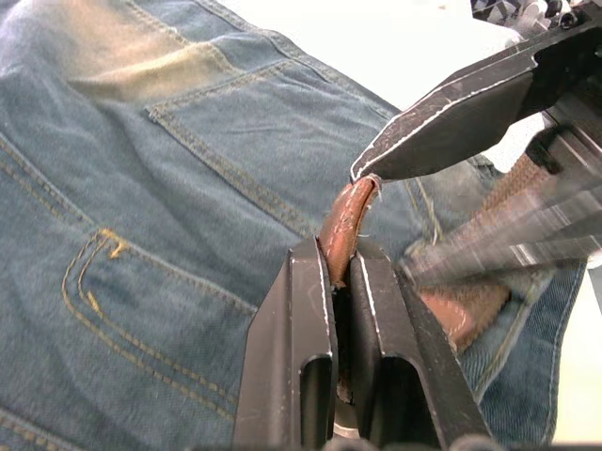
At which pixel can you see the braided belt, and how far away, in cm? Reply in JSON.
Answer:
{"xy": [346, 226], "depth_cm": 8.0}

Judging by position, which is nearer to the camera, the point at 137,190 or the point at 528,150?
the point at 528,150

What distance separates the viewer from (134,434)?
0.13m

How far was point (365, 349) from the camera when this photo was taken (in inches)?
2.49

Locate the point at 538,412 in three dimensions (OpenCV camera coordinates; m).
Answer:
(0.106, 0.084, 0.164)

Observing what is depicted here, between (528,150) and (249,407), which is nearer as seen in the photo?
(249,407)

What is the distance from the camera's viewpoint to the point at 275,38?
0.35m

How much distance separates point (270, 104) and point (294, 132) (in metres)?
0.04

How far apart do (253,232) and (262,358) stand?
0.452ft

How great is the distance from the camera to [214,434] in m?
0.13

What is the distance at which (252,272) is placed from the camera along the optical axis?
180mm

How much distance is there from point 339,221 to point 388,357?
0.03 metres

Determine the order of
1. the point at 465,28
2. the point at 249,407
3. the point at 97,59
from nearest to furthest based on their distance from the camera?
the point at 249,407
the point at 97,59
the point at 465,28

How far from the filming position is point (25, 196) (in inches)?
6.92

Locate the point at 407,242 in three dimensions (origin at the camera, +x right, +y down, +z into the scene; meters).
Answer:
(0.061, 0.010, 0.212)

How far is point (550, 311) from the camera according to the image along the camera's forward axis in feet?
0.65

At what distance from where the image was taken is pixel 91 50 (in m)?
0.28
